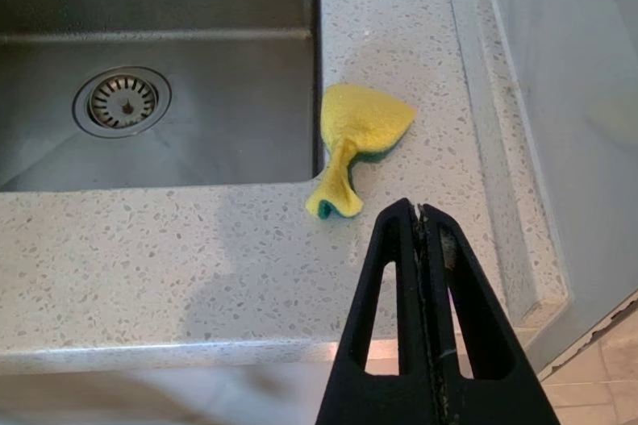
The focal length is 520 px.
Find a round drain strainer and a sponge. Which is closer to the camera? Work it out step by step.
Round drain strainer: pixel (123, 97), depth ≈ 62.0 cm
Sponge: pixel (367, 118), depth ≈ 29.4 cm
Compare the depths: 29.4 < 62.0
Answer: sponge
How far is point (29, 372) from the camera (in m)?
0.260
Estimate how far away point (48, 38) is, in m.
0.646
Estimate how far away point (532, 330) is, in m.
0.249
